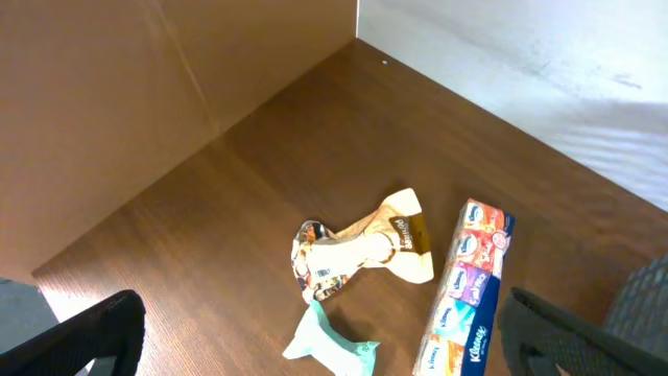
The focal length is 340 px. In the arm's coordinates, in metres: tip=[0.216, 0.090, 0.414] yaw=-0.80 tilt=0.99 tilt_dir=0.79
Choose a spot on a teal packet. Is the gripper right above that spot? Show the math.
Teal packet: pixel (331, 345)
Spot straight below the gripper: (339, 373)
Error right in the picture: about -0.010 m
Error up in the picture: about 0.030 m
Picture right, in the arm's axes = (cos(yaw), sin(yaw)) = (cos(-0.80), sin(-0.80)) = (0.697, -0.717)
Picture up, in the arm's axes = (-sin(yaw), cos(yaw)) = (0.717, 0.697)
Move = error right * picture right + error up * picture up = -0.010 * (0.697, -0.717) + 0.030 * (0.717, 0.697) = (0.015, 0.028) m
New position = tip + move = (0.216, 0.090) + (0.015, 0.028) = (0.231, 0.118) m
Distance to move = sqrt(0.015^2 + 0.028^2) = 0.032 m
Lined up (within 0.02 m)? 0.032 >= 0.02, so no
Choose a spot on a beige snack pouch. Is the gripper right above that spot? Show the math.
Beige snack pouch: pixel (366, 244)
Spot straight below the gripper: (339, 373)
Error right in the picture: about 0.041 m
Error up in the picture: about 0.172 m
Picture right, in the arm's axes = (cos(yaw), sin(yaw)) = (cos(-0.80), sin(-0.80)) = (0.697, -0.717)
Picture up, in the arm's axes = (-sin(yaw), cos(yaw)) = (0.717, 0.697)
Move = error right * picture right + error up * picture up = 0.041 * (0.697, -0.717) + 0.172 * (0.717, 0.697) = (0.152, 0.090) m
New position = tip + move = (0.216, 0.090) + (0.152, 0.090) = (0.368, 0.180) m
Distance to move = sqrt(0.152^2 + 0.090^2) = 0.177 m
Lined up (within 0.02 m)? 0.177 >= 0.02, so no
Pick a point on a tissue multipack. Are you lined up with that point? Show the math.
Tissue multipack: pixel (468, 287)
Spot straight below the gripper: (339, 373)
Error right in the picture: about 0.176 m
Error up in the picture: about 0.102 m
Picture right, in the arm's axes = (cos(yaw), sin(yaw)) = (cos(-0.80), sin(-0.80)) = (0.697, -0.717)
Picture up, in the arm's axes = (-sin(yaw), cos(yaw)) = (0.717, 0.697)
Move = error right * picture right + error up * picture up = 0.176 * (0.697, -0.717) + 0.102 * (0.717, 0.697) = (0.196, -0.055) m
New position = tip + move = (0.216, 0.090) + (0.196, -0.055) = (0.412, 0.035) m
Distance to move = sqrt(0.196^2 + (-0.055)^2) = 0.204 m
Lined up (within 0.02 m)? 0.204 >= 0.02, so no
